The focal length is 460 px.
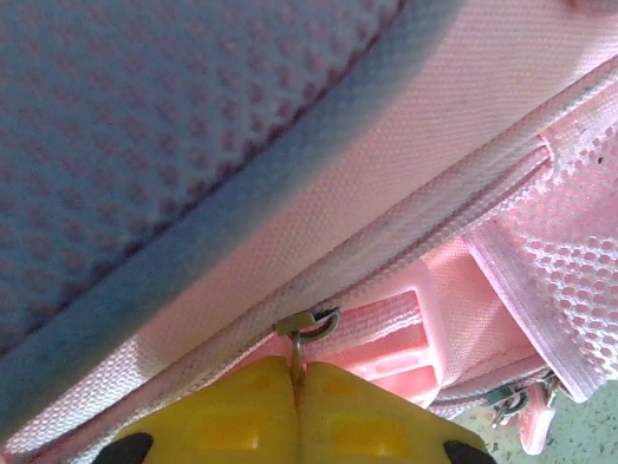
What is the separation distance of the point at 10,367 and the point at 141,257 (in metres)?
0.02

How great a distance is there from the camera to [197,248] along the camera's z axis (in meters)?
0.06

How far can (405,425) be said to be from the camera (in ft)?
0.23

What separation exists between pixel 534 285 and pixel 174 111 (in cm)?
10.2

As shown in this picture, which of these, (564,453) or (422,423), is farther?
(564,453)

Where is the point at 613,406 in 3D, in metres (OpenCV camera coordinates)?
(0.109, 0.062, 0.169)

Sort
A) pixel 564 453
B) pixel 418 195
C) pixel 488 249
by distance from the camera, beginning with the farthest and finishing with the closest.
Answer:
pixel 564 453
pixel 488 249
pixel 418 195

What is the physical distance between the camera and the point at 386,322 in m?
0.11

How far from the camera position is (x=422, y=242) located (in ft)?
0.32

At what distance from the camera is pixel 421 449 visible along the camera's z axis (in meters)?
0.06

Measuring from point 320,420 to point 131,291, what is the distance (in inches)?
1.31

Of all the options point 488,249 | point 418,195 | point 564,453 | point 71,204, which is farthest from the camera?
point 564,453

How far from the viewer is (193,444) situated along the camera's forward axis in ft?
0.21

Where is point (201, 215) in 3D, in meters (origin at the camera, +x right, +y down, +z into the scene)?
(-0.015, -0.002, 0.062)

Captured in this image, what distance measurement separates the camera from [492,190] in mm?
97

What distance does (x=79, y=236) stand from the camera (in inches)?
2.19

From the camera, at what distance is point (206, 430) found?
2.73 inches

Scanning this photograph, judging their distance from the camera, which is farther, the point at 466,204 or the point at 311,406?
the point at 466,204

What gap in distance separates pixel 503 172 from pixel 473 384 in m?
0.07

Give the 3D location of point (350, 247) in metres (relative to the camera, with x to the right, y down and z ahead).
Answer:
(0.008, 0.003, 0.091)

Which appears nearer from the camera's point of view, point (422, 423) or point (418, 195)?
point (422, 423)

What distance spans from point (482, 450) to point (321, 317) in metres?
0.04
